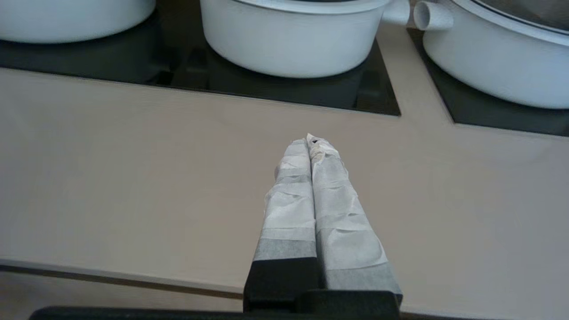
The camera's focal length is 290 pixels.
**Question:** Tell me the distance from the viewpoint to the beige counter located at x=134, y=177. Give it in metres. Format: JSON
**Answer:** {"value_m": 0.308}

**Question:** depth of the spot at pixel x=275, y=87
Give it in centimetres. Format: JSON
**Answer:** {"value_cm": 43.4}

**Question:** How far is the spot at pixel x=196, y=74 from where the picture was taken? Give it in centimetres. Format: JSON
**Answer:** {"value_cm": 43.8}

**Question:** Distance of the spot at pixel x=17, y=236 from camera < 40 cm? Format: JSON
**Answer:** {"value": true}

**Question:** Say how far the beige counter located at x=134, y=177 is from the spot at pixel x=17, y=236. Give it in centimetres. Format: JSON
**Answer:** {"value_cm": 10.6}

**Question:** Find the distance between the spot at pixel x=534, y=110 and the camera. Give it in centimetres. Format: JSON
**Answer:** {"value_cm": 45.9}

